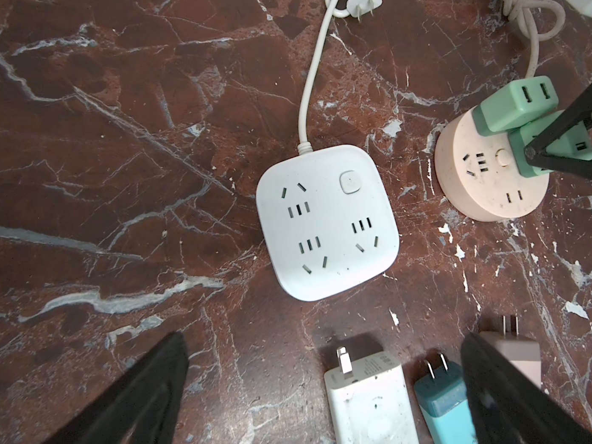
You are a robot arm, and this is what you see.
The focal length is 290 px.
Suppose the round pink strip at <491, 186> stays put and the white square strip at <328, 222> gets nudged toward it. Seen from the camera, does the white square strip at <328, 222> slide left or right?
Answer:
right
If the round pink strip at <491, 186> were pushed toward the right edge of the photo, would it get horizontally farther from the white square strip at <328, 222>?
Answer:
yes
